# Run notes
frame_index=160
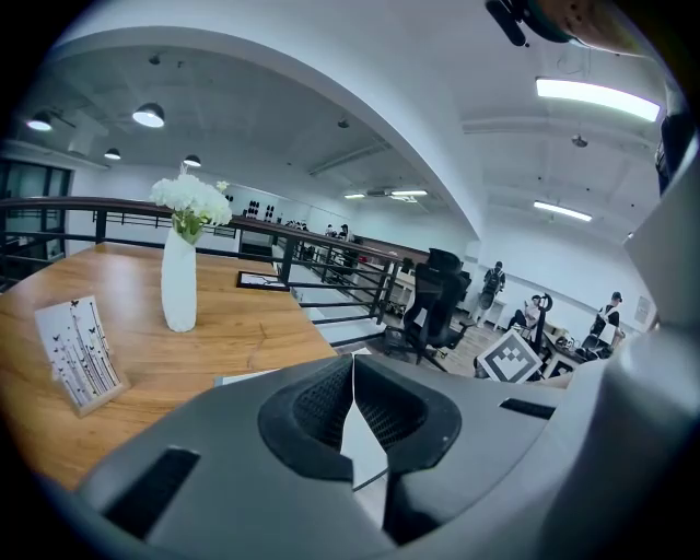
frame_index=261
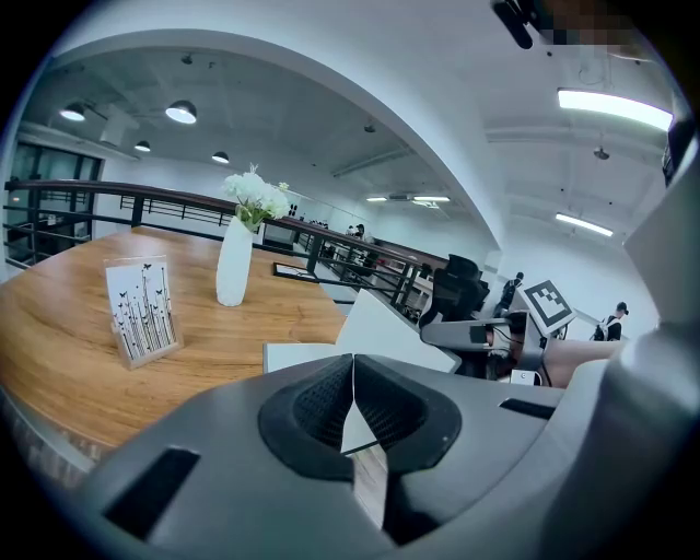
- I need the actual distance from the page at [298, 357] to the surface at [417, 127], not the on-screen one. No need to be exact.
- around 2.0 m
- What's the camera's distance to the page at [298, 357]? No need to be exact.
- around 0.3 m
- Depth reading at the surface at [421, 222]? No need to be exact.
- around 5.0 m
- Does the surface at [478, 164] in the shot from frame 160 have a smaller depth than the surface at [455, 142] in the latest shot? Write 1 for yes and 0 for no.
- 0
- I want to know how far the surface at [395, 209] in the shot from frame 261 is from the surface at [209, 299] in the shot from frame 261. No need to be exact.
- around 5.9 m
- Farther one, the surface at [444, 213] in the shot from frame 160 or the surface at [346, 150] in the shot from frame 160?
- the surface at [444, 213] in the shot from frame 160
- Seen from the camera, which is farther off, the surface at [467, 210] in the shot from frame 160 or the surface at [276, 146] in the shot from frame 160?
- the surface at [276, 146] in the shot from frame 160
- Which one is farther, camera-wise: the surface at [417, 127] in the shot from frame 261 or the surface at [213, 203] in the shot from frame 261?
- the surface at [417, 127] in the shot from frame 261
